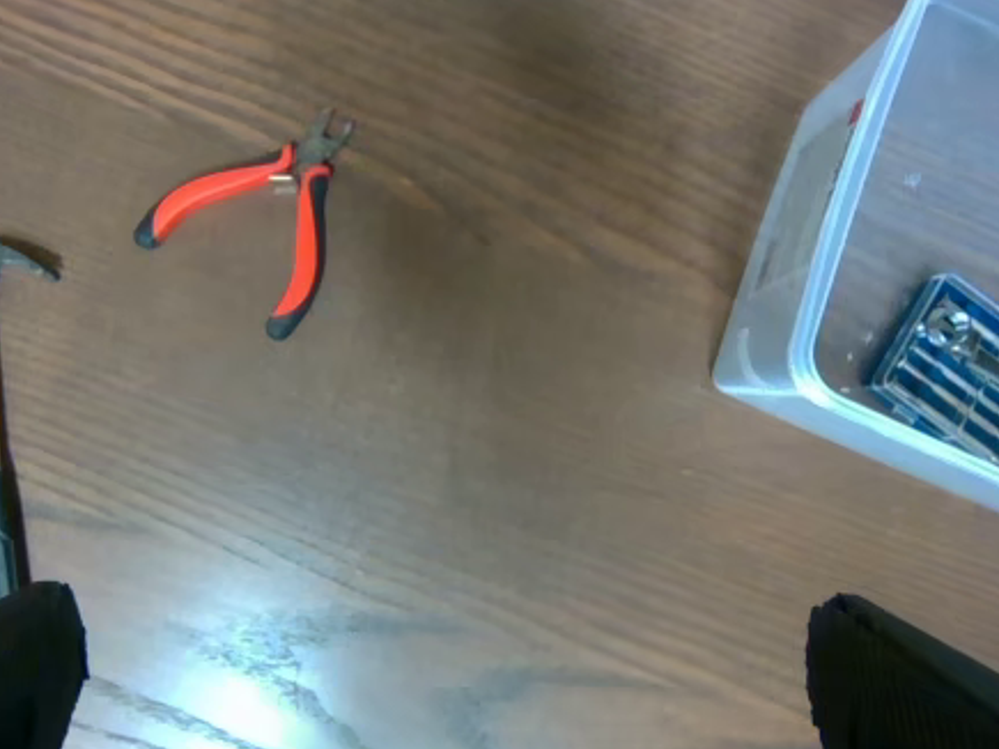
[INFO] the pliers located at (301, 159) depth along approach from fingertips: 0.29 m
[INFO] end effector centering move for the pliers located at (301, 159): left: 0.07 m, then up: 0.01 m
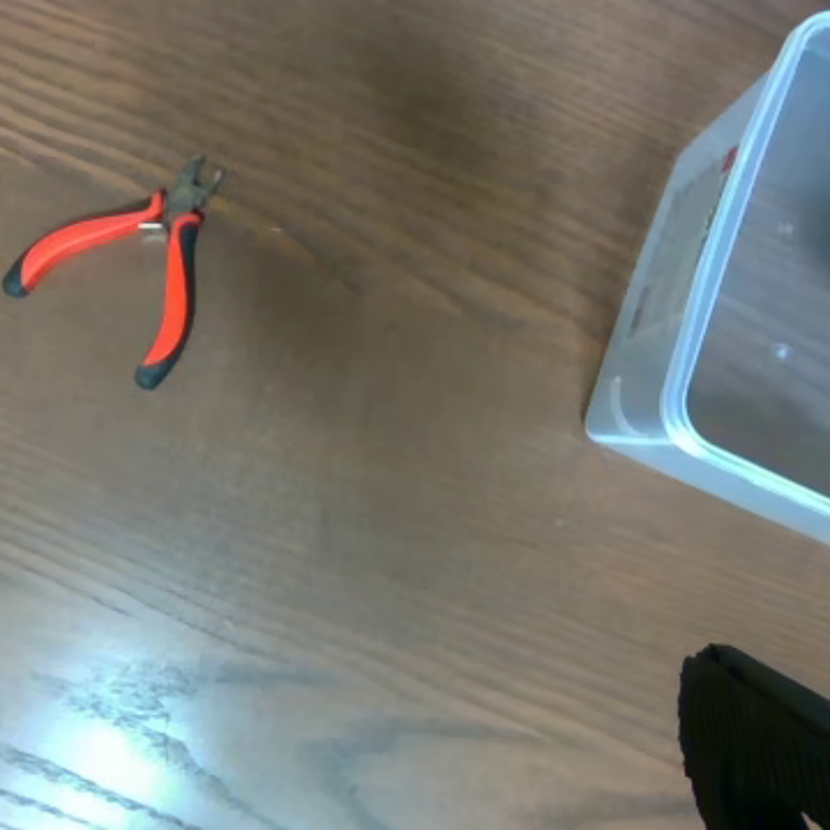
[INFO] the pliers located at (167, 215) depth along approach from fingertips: 0.28 m
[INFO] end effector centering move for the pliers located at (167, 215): left: 0.07 m, then up: 0.00 m
